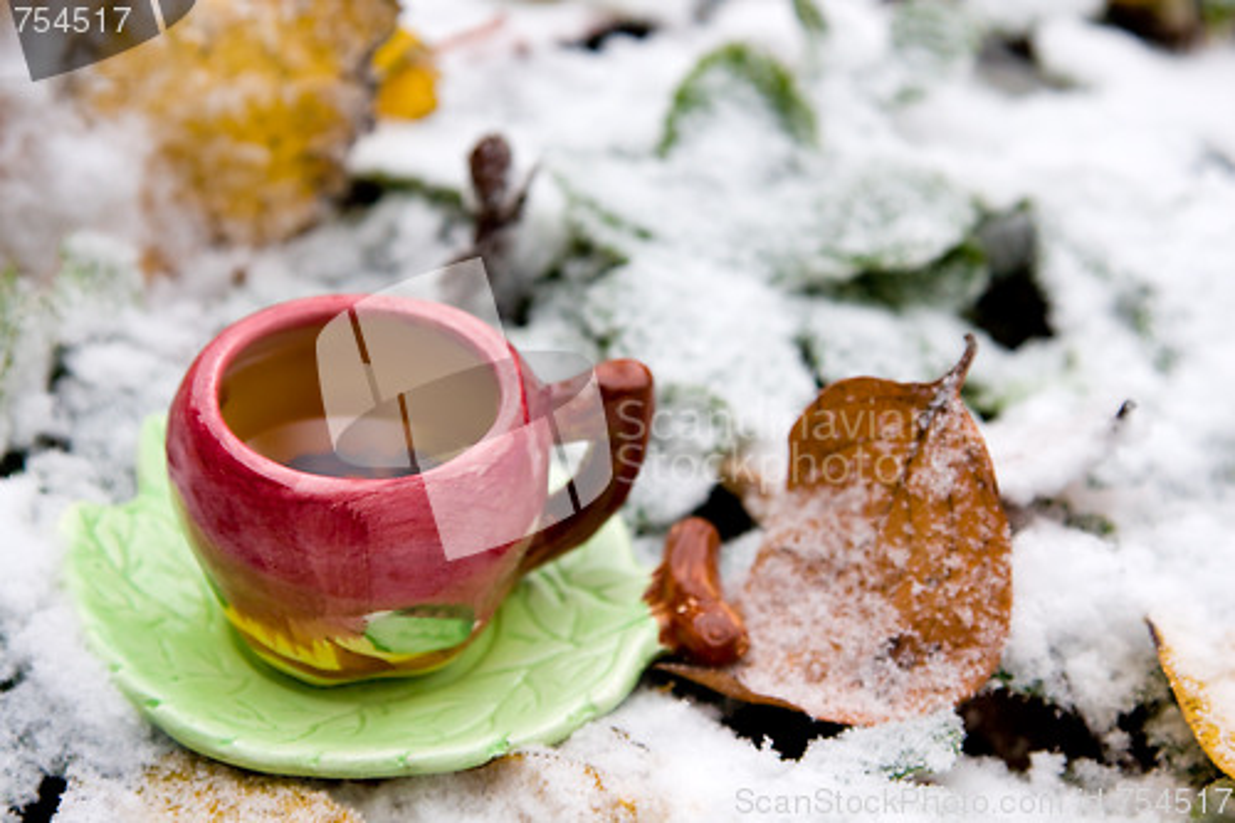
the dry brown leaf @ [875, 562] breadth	2 in
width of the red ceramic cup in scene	3 in
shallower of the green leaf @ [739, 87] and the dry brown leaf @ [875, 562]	The dry brown leaf
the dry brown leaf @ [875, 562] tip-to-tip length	3 in
